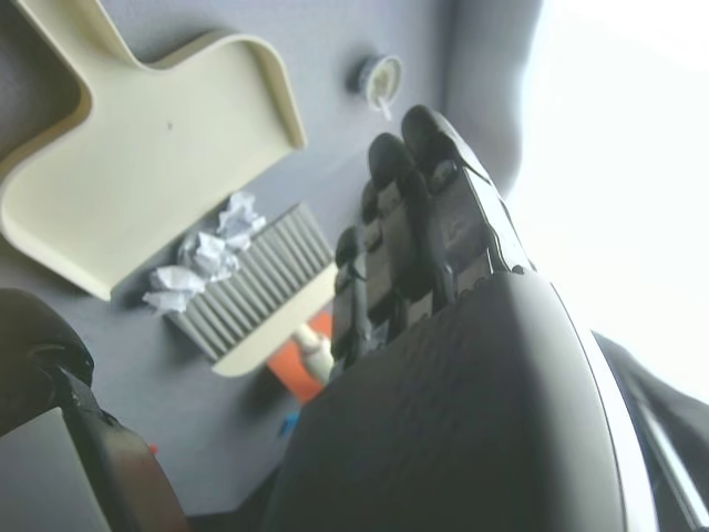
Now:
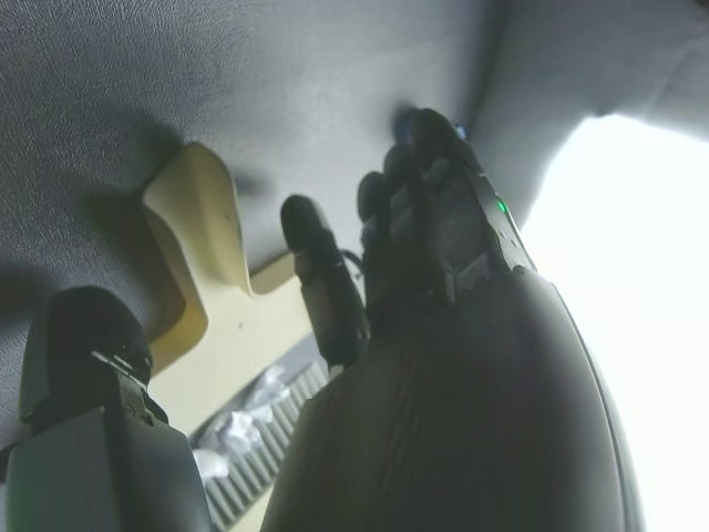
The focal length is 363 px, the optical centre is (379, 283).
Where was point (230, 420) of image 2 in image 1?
[199, 240]
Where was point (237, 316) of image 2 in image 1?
[161, 113]
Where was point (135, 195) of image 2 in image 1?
out of view
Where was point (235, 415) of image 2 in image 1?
[203, 236]
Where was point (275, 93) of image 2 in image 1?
out of view
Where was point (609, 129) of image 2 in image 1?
out of view
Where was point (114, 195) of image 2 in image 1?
out of view
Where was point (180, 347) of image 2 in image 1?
[73, 120]
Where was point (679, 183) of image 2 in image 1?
out of view
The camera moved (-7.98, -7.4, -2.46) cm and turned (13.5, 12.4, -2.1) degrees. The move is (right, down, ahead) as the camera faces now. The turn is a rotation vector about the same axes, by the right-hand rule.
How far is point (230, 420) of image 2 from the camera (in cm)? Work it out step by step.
In image 1: (199, 240)
Lens distortion: small
Without the rotation = (199, 240) rotated by (-13.5, -12.4, 2.1) degrees = (88, 317)
Disparity in x = 88 - 230 = -142 px
Pixels from centre = 88 - 379 = -291 px
Depth = (focal length * move right - pixels from centre * move ahead) / disparity = (363 * (-7.98) - (-291) * (-2.46)) / (-142) = (-2896.74 - 715.86) / (-142) = -3612.6 / (-142) = 25.4 cm
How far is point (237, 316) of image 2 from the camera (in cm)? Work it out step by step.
In image 1: (161, 113)
Lens distortion: small
Without the rotation = (161, 113) rotated by (-13.5, -12.4, 2.1) degrees = (69, 180)
Disparity in x = 69 - 237 = -168 px
Pixels from centre = 69 - 379 = -310 px
Depth = (focal length * move right - pixels from centre * move ahead) / disparity = (363 * (-7.98) - (-310) * (-2.46)) / (-168) = (-2896.74 - 762.6) / (-168) = -3659.34 / (-168) = 21.8 cm
